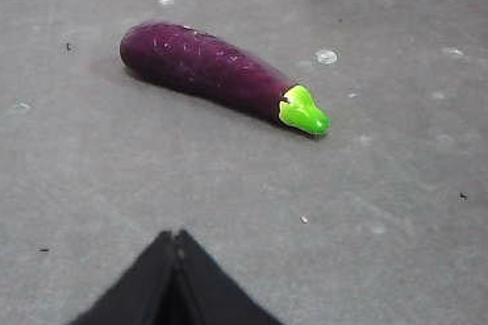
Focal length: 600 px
To grasp the eggplant, the gripper must open about 3.9 cm.
